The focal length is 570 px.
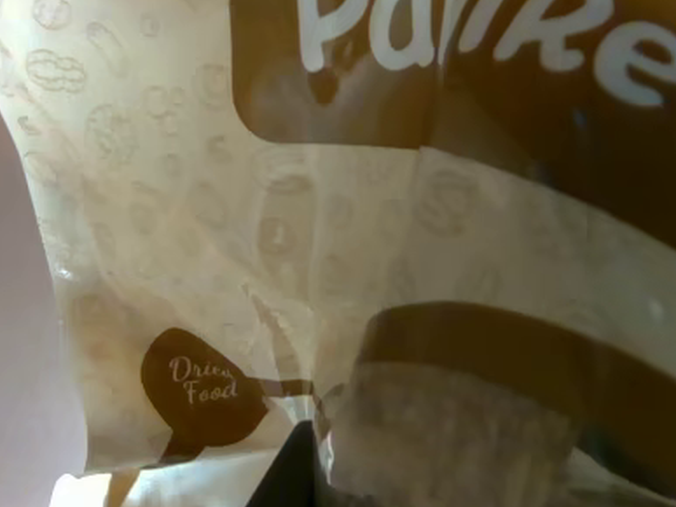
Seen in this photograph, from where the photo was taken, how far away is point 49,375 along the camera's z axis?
31.3 centimetres

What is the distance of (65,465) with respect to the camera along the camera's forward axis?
316mm

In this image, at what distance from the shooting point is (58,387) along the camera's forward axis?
1.029 feet

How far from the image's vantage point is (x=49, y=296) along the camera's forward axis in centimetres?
31.0

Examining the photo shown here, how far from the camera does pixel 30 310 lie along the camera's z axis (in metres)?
0.309
